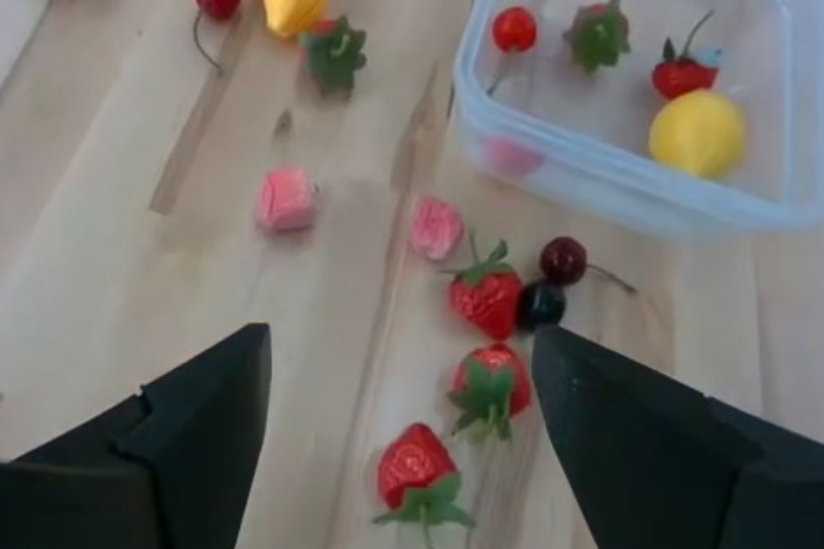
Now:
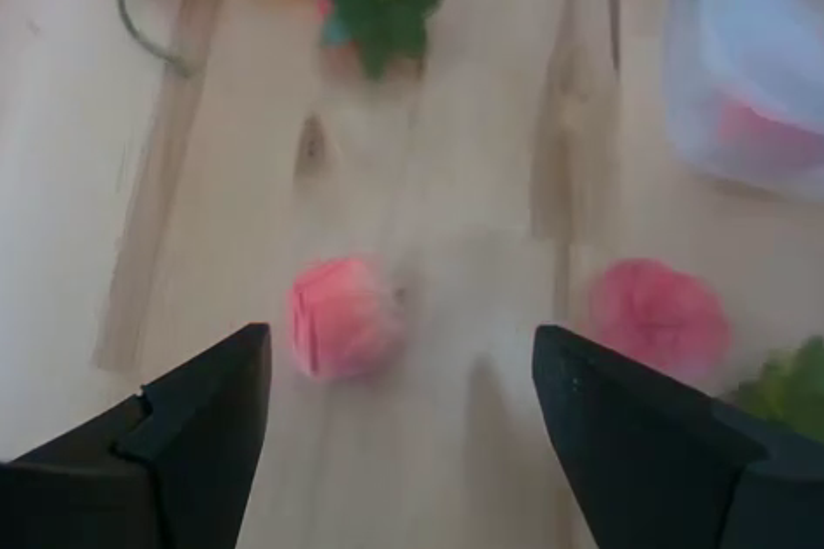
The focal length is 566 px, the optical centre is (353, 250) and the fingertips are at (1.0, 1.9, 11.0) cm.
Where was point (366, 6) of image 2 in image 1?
[325, 59]
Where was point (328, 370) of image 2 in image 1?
[277, 214]
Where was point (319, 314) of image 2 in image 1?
[277, 187]
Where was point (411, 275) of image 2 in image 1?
[325, 193]
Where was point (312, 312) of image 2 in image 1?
[274, 187]
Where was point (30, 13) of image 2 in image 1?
[140, 25]
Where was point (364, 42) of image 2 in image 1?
[321, 78]
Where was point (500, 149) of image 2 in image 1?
[381, 144]
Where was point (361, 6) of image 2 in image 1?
[322, 58]
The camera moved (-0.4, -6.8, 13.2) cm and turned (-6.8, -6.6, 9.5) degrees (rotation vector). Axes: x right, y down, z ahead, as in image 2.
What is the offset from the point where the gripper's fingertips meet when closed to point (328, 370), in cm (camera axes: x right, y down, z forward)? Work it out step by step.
Match in image 1: (277, 214)
Lens distortion: small
Corrected for the turn = (277, 214) rotated by (6.8, 6.6, -9.5) degrees = (331, 154)
Parallax in y = 154 - 370 = -216 px
Pixels from centre = 154 - 250 = -96 px
Depth = (focal length * move down - pixels from centre * move ahead) / parallax = (566 * (-6.8) - (-96) * 13.2) / (-216) = (-3848.8 - (-1267.2)) / (-216) = -2581.6 / (-216) = 12.0 cm
Right of the camera = (x - centre x) * depth / focal length = (328 - 353) * 12.0 / 566 = -0.5 cm
Down from the camera = (y - centre y) * depth / focal length = (370 - 250) * 12.0 / 566 = 2.5 cm
From the fingertips = (right, down, depth) - fingertips = (-0.5, 2.5, 12.0) - (1.0, 1.9, 11.0) = (-1.5, 0.6, 1.0) cm
Is that point where the fingertips would close? maybe
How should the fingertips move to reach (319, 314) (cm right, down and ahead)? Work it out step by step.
Match in image 1: (277, 187)
Lens distortion: small
Corrected for the turn = (277, 187) rotated by (6.8, 6.6, -9.5) degrees = (327, 127)
Parallax in y = 127 - 314 = -187 px
Pixels from centre = 127 - 250 = -123 px
Depth = (focal length * move down - pixels from centre * move ahead) / parallax = (566 * (-6.8) - (-123) * 13.2) / (-187) = (-3848.8 - (-1623.6)) / (-187) = -2225.2 / (-187) = 11.9 cm
Right of the camera = (x - centre x) * depth / focal length = (319 - 353) * 11.9 / 566 = -0.7 cm
Down from the camera = (y - centre y) * depth / focal length = (314 - 250) * 11.9 / 566 = 1.3 cm
From the fingertips = (right, down, depth) - fingertips = (-0.7, 1.3, 11.9) - (1.0, 1.9, 11.0) = (-1.7, -0.6, 0.9) cm
Is that point where the fingertips would close? maybe
